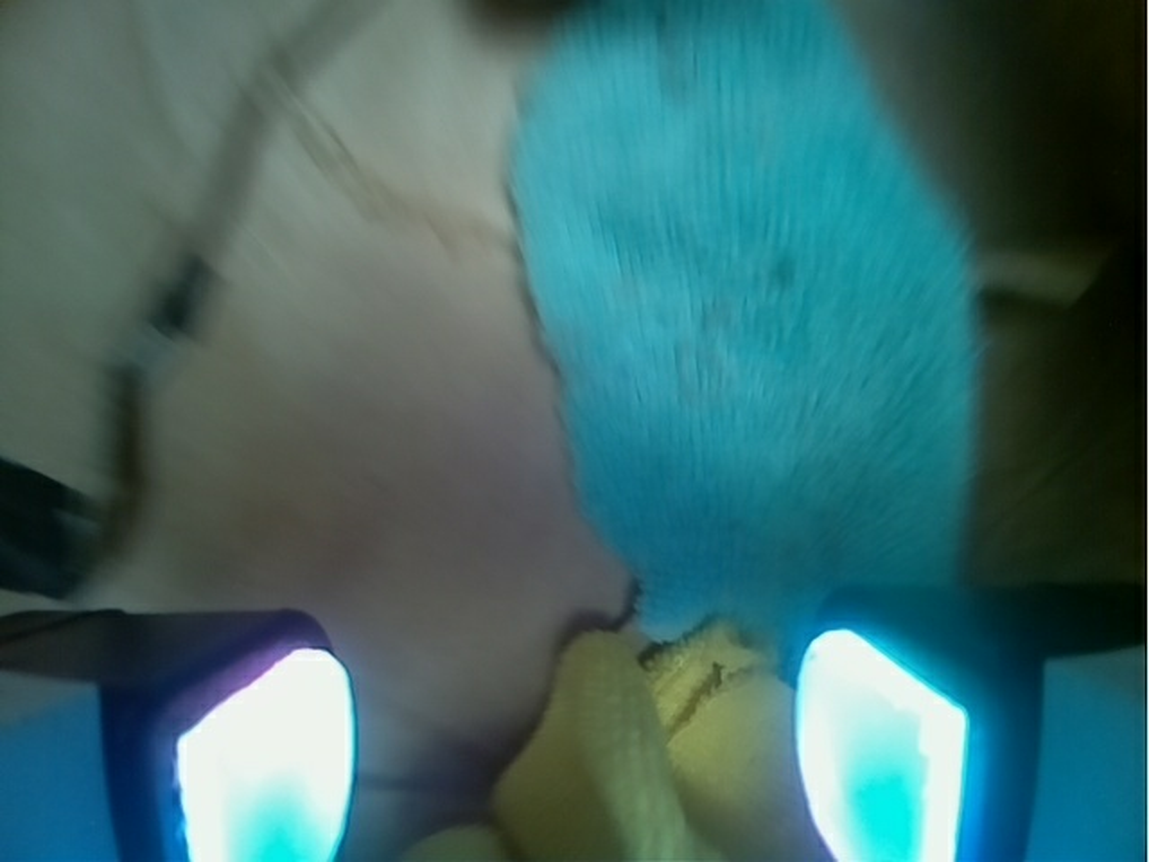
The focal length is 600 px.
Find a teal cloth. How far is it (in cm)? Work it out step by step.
Position in the image: (754, 306)
Opposite edges: (548, 348), (963, 247)
Size in pixels = √((963 - 548)² + (348 - 247)²) = 427 px
Real size ≈ 7.4 cm
Depth = focal length · real size / size in pixels = 600 · 7.4 / 427 = 10.4 cm
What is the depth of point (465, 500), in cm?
10.7
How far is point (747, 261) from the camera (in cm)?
9.7
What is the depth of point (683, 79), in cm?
9.3
